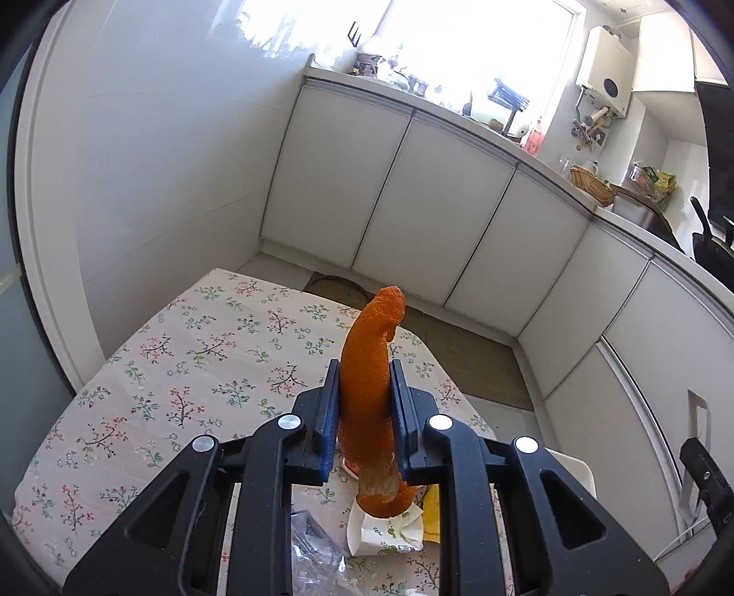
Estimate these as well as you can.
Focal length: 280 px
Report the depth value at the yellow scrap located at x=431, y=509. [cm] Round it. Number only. 27
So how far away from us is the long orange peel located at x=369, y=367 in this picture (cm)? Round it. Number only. 10
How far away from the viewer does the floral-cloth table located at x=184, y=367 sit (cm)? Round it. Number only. 32
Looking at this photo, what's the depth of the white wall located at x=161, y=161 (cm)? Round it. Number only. 38
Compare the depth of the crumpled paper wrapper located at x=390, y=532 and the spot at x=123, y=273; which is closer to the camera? crumpled paper wrapper located at x=390, y=532
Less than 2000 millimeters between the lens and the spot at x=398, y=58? yes
